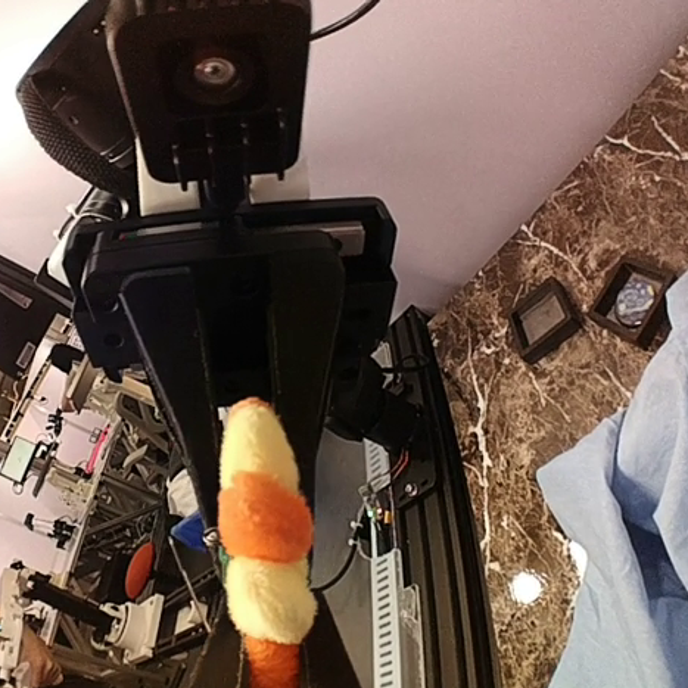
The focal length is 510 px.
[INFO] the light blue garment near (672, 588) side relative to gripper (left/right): right
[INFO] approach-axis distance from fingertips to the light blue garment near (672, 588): 0.08 meters
